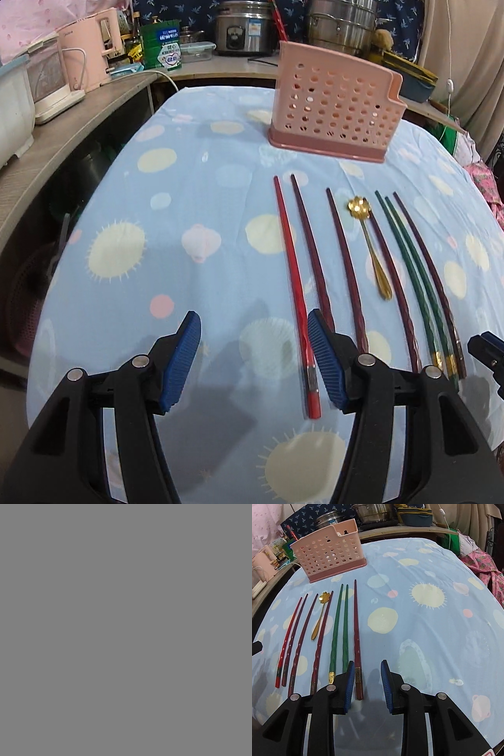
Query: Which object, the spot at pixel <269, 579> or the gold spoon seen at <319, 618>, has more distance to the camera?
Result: Looks like the spot at pixel <269, 579>.
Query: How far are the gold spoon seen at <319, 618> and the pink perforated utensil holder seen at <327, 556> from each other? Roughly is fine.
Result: That's roughly 184 mm.
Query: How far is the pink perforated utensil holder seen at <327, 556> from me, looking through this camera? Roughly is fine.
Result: Around 261 mm.
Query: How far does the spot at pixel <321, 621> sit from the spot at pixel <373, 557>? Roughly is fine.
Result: Looks like 250 mm.
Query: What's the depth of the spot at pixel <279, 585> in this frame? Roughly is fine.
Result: 492 mm from the camera.
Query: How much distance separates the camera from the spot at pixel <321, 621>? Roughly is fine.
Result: The spot at pixel <321, 621> sits about 208 mm away.
